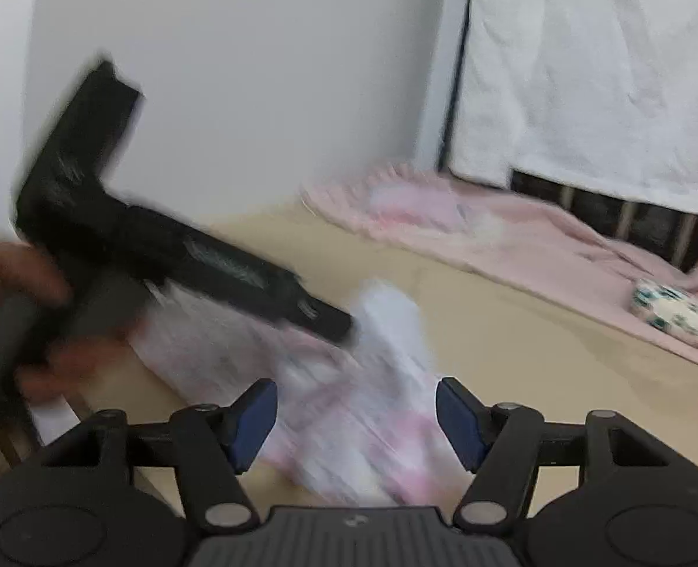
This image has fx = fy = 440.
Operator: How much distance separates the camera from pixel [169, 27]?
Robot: It's roughly 41.0 cm from the lens.
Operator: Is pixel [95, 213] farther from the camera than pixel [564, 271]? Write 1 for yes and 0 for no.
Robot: 0
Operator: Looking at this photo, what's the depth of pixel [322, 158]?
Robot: About 75.0 cm.
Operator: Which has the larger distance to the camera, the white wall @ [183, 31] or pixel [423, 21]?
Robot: Pixel [423, 21] is further.
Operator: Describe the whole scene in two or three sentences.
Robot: A gripper with dark blue pads on its fingers faces a tan surface where a blurry, crumpled pale cloth with pink patches lies. On the left, a hand holds a black device with a long barrel that reaches over the cloth. Behind, a pink cloth is spread out near a pale wall, with a white cloth hanging over dark slats and a small patterned item at the right edge.
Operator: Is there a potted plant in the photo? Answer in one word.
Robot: No
